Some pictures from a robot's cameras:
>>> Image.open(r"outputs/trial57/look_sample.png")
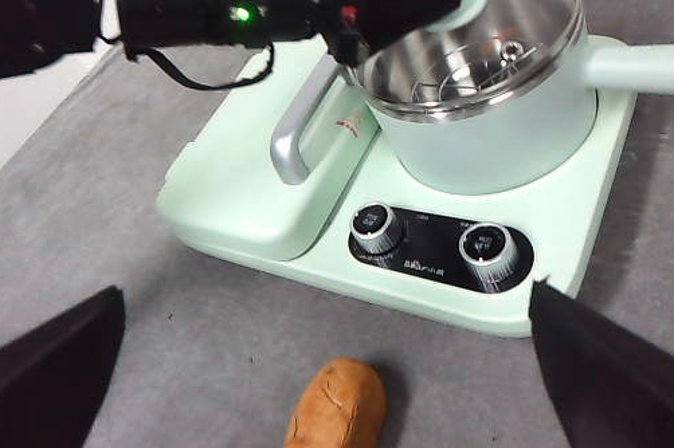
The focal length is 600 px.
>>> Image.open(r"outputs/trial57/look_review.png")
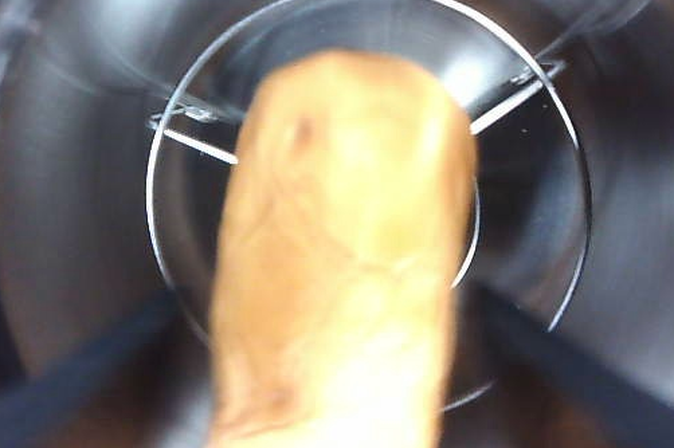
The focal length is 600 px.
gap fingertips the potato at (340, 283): 2.8 cm
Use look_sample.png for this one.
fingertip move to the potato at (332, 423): right by 0.3 cm, then down by 21.5 cm, then forward by 18.6 cm
